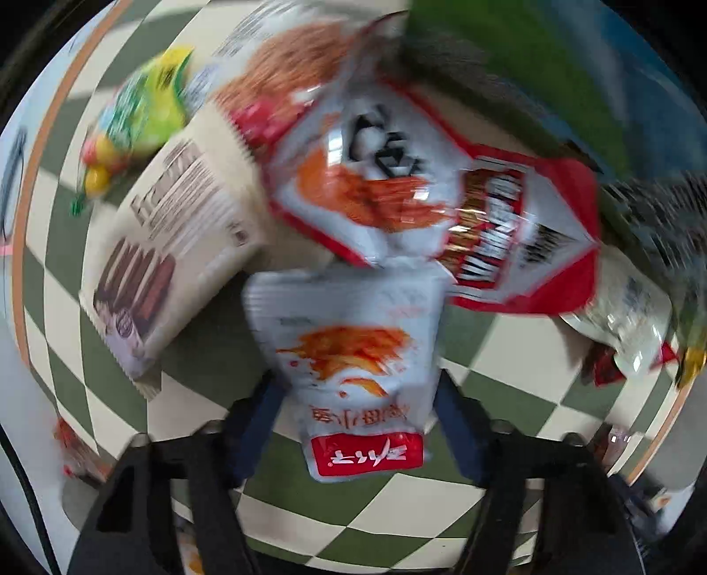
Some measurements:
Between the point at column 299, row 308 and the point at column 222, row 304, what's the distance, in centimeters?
4.9
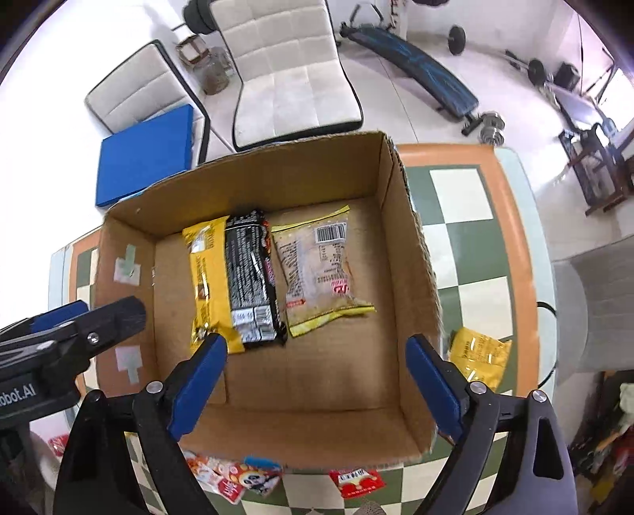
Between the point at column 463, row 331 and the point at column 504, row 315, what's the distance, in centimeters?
6.8
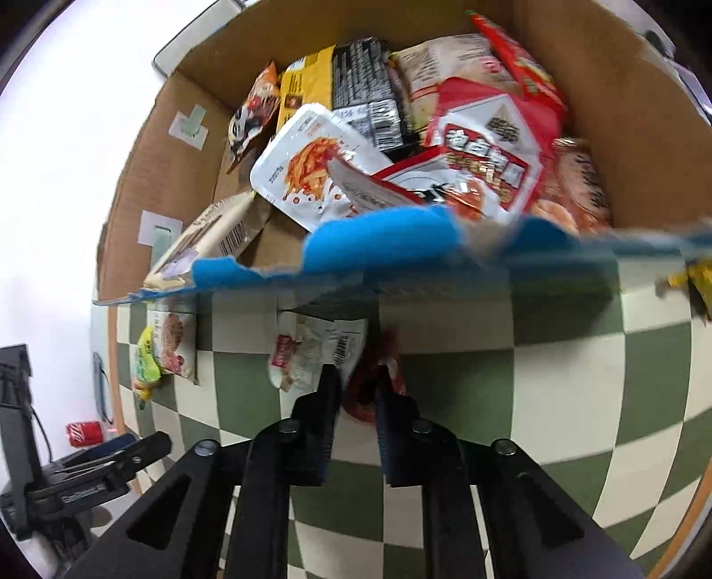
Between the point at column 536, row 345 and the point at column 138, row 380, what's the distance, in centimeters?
38.5
